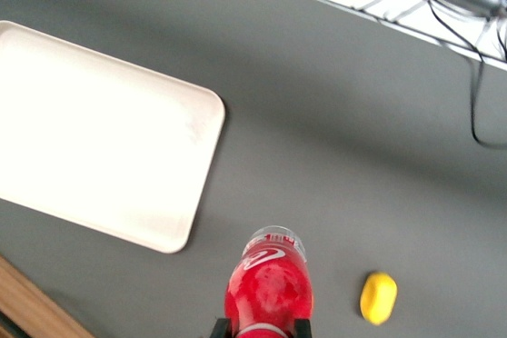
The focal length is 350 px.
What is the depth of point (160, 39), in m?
0.533
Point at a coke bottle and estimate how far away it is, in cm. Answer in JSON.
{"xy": [268, 295], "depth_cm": 16.7}
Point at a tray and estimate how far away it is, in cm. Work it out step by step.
Position in the image: (100, 143)
Edges: (59, 216), (112, 57)
Size in the image = √((112 − 59)² + (216 − 57)²) = 168 px
Actual size ≈ 27.1 cm
Distance from the camera = focal length × actual size ÷ size in the image = 350 × 27.1 ÷ 168 = 56.5 cm
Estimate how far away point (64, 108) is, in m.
0.550
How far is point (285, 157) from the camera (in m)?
0.556
